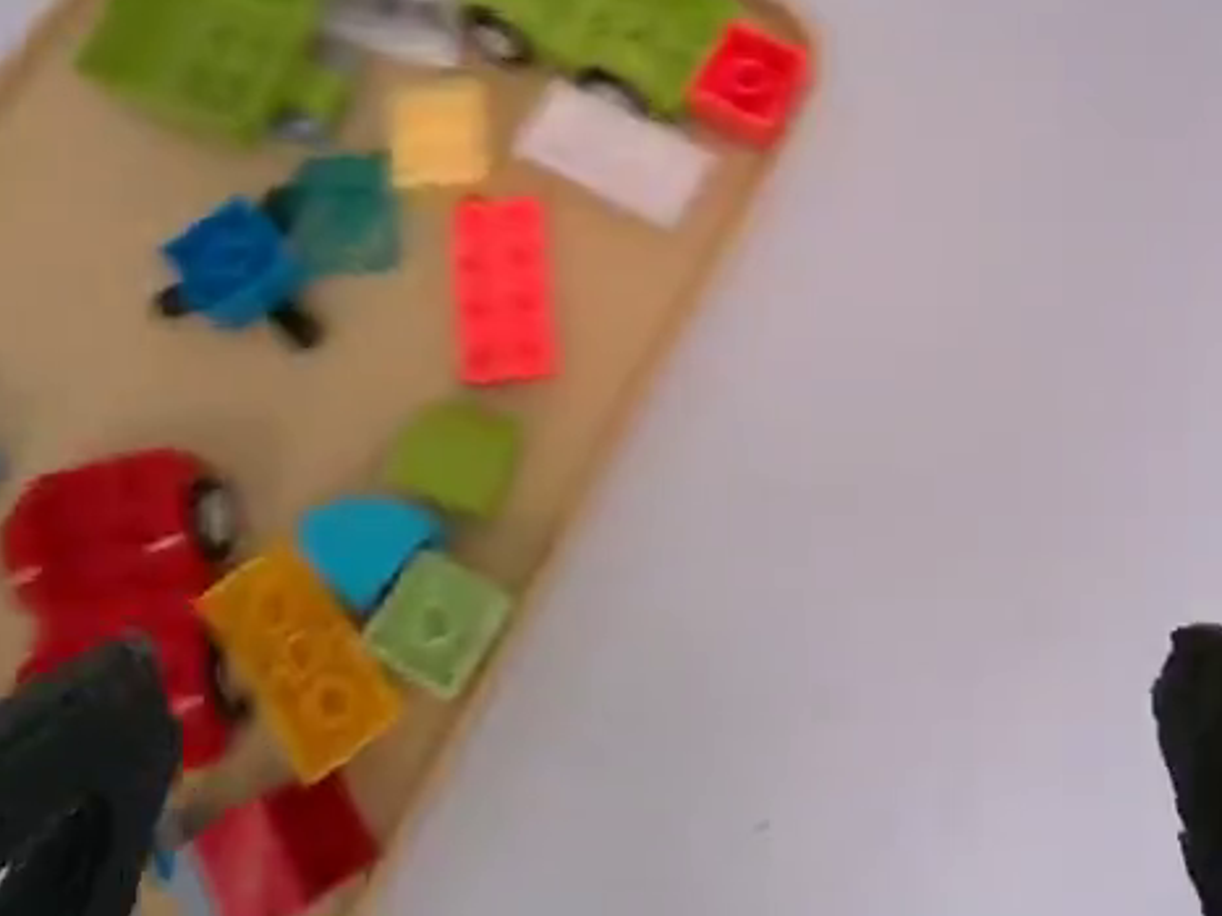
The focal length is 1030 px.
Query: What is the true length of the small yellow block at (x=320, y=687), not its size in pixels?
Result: 2.5 inches
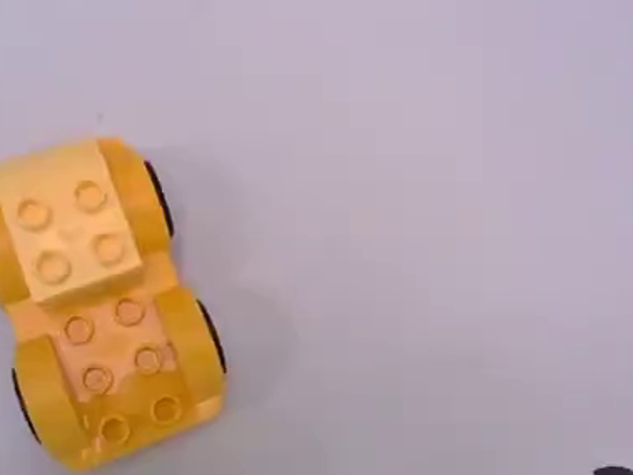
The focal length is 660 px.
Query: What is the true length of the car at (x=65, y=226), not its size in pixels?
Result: 3.6 inches
